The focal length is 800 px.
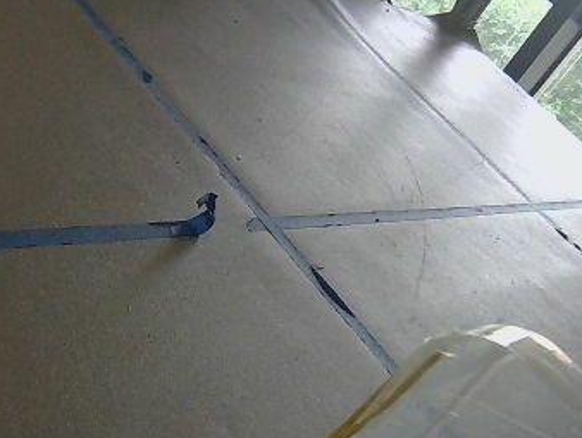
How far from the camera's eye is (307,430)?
33.9 cm

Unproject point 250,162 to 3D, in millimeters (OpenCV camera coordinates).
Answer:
(-25, -35, 511)

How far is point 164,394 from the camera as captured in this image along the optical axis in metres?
0.310

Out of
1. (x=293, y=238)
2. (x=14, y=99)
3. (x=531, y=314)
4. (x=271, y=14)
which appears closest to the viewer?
(x=14, y=99)

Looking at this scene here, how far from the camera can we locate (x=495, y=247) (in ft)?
2.091

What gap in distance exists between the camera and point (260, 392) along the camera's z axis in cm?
34.2

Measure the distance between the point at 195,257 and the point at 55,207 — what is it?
7.0 cm

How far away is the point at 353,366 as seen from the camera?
39.6 cm

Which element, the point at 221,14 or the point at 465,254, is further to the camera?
the point at 221,14

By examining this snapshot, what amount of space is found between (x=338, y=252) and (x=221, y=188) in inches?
3.16

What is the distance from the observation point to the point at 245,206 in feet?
1.525

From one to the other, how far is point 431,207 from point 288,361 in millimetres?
289

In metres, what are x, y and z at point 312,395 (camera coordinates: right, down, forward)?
(0.010, 0.080, 0.360)

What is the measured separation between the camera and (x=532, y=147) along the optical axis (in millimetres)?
972

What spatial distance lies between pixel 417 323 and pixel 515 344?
0.265 m

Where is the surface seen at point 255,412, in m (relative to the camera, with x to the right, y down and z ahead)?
(-0.015, 0.081, 0.330)

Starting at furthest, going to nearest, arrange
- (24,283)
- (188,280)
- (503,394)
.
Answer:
(188,280), (24,283), (503,394)

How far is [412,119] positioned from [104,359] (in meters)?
0.531

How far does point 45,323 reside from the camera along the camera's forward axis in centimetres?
30.6

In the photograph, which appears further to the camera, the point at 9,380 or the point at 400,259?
the point at 400,259

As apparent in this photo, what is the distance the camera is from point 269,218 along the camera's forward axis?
470 mm

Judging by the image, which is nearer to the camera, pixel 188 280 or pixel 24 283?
pixel 24 283

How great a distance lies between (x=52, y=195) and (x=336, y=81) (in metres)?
0.413
